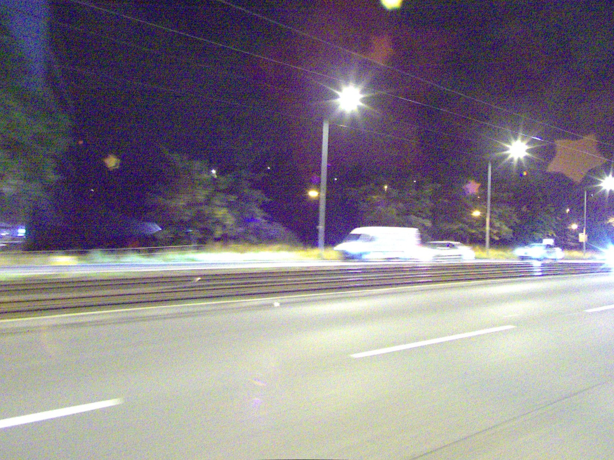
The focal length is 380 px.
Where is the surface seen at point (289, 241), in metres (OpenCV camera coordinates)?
(-2.01, 1.27, 42.04)

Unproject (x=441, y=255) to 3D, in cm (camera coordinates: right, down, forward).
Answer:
(829, 150, 2336)

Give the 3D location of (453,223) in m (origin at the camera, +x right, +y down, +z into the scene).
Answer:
(19.16, -0.86, 49.39)

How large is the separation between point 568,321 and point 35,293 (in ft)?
35.3

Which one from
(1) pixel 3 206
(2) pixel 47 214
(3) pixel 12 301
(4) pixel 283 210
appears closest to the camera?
(3) pixel 12 301

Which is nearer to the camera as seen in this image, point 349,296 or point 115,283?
point 349,296

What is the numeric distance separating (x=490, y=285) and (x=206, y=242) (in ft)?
84.7

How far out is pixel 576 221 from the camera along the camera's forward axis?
70.6m

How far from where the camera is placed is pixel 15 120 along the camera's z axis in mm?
19225

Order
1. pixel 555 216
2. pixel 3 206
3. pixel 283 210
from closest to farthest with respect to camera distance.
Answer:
pixel 3 206 < pixel 283 210 < pixel 555 216

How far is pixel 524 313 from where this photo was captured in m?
6.97

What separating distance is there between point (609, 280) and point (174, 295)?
13130mm

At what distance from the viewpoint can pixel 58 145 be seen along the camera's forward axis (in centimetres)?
2149

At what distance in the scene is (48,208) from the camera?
122ft

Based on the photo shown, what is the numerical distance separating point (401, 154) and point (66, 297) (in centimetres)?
4159

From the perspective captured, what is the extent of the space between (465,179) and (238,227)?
37016 mm

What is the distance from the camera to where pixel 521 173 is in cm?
6116

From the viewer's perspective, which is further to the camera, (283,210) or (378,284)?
(283,210)

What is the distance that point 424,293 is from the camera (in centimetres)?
887

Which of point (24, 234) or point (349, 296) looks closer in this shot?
point (349, 296)

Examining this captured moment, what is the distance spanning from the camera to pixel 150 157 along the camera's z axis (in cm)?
5838

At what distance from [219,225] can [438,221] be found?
34.3 meters

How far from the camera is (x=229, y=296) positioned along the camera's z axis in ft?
24.9
